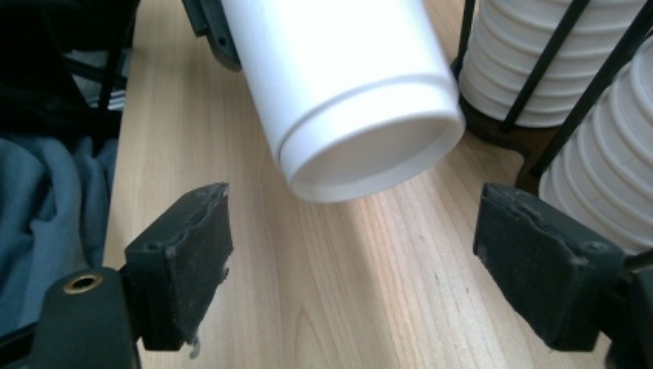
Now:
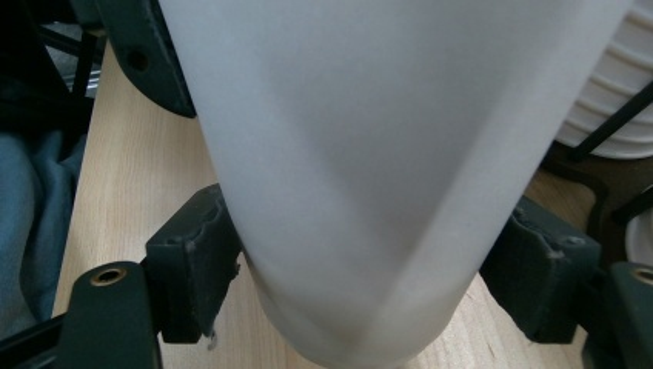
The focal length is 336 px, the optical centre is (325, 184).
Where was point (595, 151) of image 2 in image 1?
[517, 122]
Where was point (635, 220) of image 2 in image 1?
[546, 172]
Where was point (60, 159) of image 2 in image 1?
[94, 155]
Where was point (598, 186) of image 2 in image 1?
[524, 150]
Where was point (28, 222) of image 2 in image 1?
[81, 201]
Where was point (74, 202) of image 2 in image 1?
[111, 190]
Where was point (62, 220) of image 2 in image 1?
[103, 203]
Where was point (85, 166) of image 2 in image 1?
[118, 161]
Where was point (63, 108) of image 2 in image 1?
[97, 118]
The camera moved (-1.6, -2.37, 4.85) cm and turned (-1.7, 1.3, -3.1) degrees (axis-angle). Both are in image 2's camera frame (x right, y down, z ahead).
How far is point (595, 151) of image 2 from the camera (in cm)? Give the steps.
In image 1: (517, 122)
Lens distortion: small
Corrected for the turn = (517, 122) rotated by (1.7, -1.3, 3.1) degrees = (511, 123)
Disparity in x = 511 - 595 = -84 px
Pixels from centre = 511 - 325 = 186 px
Depth = (focal length * move right - pixels from centre * move ahead) / disparity = (336 * (-1.6) - 186 * 4.85) / (-84) = (-537.6 - 902.1) / (-84) = -1439.7 / (-84) = 17.1 cm
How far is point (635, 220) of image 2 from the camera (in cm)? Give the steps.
In image 1: (546, 172)
Lens distortion: small
Corrected for the turn = (546, 172) rotated by (1.7, -1.3, 3.1) degrees = (536, 174)
Disparity in x = 536 - 635 = -99 px
Pixels from centre = 536 - 325 = 211 px
Depth = (focal length * move right - pixels from centre * move ahead) / disparity = (336 * (-1.6) - 211 * 4.85) / (-99) = (-537.6 - 1023.35) / (-99) = -1560.95 / (-99) = 15.8 cm
